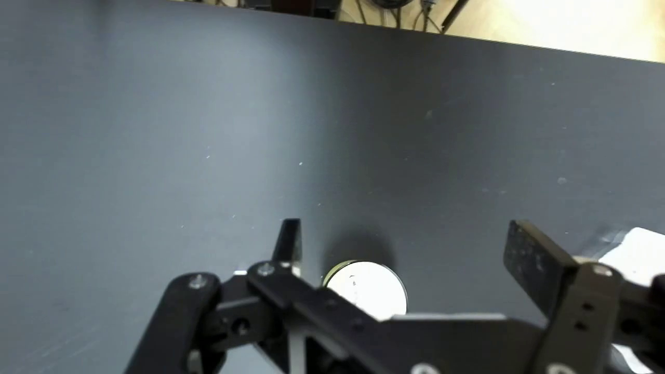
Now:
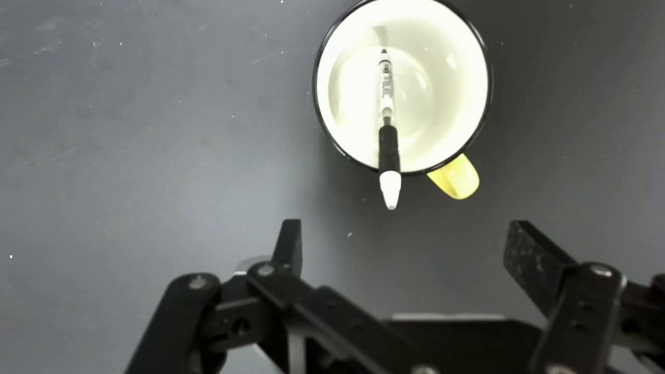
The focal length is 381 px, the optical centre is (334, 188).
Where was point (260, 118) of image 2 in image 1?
hidden
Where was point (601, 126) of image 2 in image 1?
[480, 274]
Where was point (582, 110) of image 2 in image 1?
[466, 268]
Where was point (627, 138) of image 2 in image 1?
[497, 277]
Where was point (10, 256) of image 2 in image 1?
out of view
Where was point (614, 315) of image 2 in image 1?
on the gripper
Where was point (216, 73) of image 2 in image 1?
hidden
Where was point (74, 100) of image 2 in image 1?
hidden
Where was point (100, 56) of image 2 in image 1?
hidden
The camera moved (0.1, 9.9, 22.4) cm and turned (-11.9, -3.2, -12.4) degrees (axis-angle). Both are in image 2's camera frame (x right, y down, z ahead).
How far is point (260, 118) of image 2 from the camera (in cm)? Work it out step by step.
Match in image 1: hidden, so can't triangulate
Depth by eye ≈ 28.6 cm
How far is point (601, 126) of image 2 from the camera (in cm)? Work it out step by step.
Match in image 1: (480, 274)
Lens distortion: small
Without the rotation = (480, 274) rotated by (11.9, 3.2, 12.4) degrees = (486, 226)
Shift in x = 486 - 601 = -115 px
Pixels from centre = 486 - 334 = 152 px
Depth = (focal length * move right - pixels from centre * move ahead) / shift = (381 * 0.1 - 152 * 22.4) / (-115) = (38.1 - 3404.8) / (-115) = -3366.7 / (-115) = 29.3 cm
